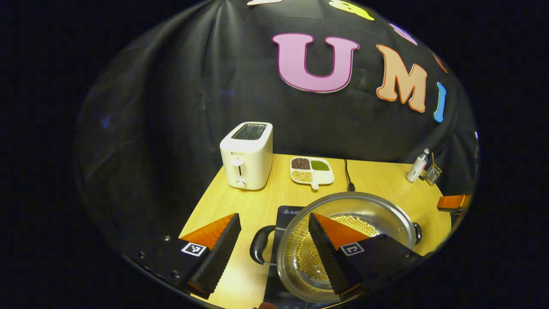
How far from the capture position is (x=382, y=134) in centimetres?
44.9

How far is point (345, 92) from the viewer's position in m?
0.394

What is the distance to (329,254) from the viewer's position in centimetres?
6.9

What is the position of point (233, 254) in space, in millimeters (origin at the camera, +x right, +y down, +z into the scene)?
(-85, 227, 205)

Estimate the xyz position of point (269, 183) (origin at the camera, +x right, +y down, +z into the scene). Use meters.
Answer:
(-0.018, 0.092, 0.416)

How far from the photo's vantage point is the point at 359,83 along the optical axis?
35.5 cm

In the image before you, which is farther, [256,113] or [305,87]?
[256,113]

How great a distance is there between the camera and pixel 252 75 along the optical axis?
1.357ft

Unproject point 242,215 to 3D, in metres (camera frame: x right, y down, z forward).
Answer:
(-0.080, 0.163, 0.305)

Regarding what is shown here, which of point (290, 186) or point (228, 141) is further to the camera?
point (290, 186)

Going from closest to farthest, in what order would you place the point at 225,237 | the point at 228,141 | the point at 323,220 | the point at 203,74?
the point at 225,237
the point at 323,220
the point at 228,141
the point at 203,74

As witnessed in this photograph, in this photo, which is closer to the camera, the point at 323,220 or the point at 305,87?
the point at 323,220

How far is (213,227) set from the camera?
102mm

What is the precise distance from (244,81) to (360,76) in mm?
433

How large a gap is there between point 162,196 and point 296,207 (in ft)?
1.442

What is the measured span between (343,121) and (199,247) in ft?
1.814

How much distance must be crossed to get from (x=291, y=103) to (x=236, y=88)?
8.84 inches

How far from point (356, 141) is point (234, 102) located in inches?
20.57

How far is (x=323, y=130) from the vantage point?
501 mm

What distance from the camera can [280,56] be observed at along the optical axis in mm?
357

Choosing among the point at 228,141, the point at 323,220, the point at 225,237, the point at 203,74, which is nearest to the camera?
the point at 225,237

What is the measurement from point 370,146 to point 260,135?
1.545 feet

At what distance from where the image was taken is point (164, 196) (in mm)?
344
